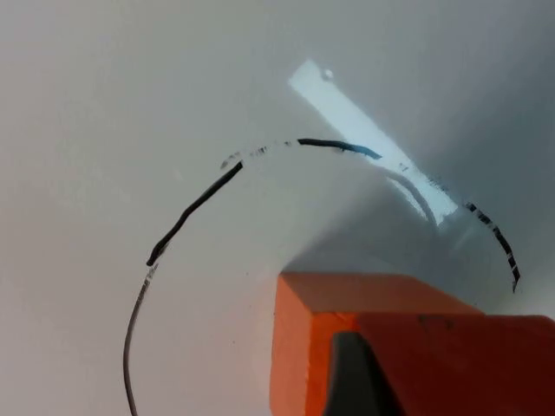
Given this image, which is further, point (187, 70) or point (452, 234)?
point (452, 234)

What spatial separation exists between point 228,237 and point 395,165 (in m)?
0.065

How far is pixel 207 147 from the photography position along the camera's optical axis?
7.03 inches

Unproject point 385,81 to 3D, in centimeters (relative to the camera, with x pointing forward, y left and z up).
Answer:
(18.7, -3.7, 4.7)

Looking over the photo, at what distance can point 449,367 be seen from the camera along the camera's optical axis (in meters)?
0.104

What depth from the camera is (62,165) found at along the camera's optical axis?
0.564 ft

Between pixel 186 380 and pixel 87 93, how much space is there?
101 mm

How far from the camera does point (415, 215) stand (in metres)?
0.193

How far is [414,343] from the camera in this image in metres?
0.111

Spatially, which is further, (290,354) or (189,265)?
(189,265)

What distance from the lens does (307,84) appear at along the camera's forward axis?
0.598 feet

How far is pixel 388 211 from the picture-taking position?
0.627ft

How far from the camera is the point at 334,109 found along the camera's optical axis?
0.605 feet

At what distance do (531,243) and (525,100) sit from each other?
0.175 ft

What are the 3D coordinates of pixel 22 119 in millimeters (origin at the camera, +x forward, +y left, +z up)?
(169, 81, 31)

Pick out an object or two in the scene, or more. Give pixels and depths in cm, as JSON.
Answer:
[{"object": "red cube", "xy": [460, 364], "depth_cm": 10.5}, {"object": "orange cube", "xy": [299, 355], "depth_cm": 14.5}]

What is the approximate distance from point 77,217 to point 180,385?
0.067 m
